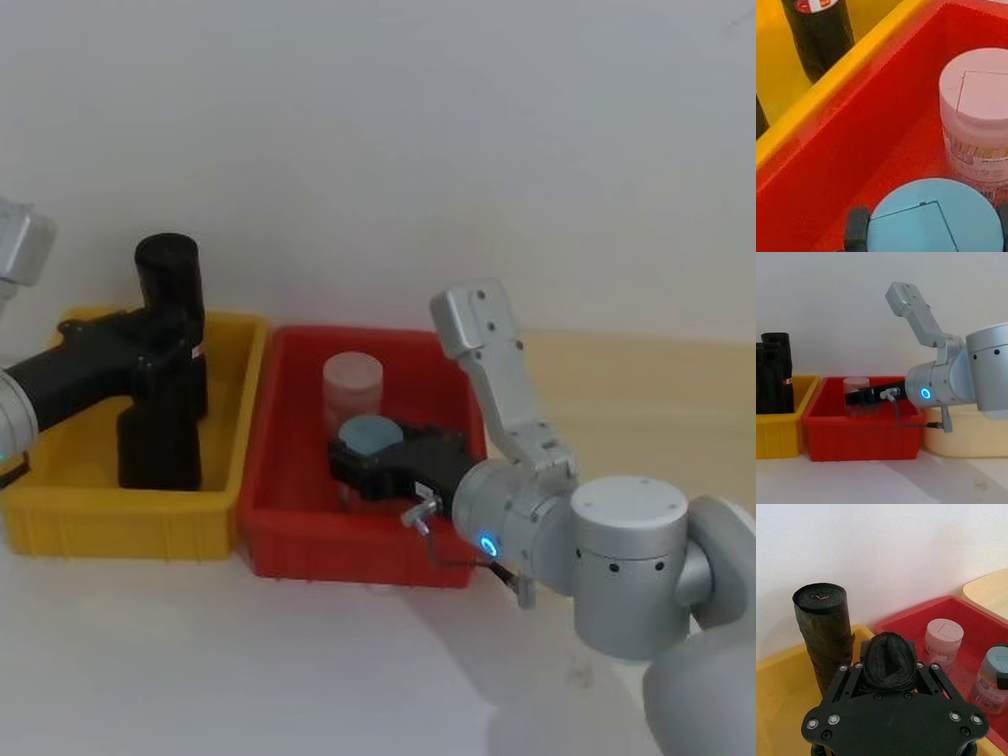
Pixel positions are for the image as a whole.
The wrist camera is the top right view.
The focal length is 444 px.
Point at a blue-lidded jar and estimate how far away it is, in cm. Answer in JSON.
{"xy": [932, 241], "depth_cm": 14.7}
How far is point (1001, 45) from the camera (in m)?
0.280
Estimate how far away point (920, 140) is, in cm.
29.1
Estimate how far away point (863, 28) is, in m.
0.359
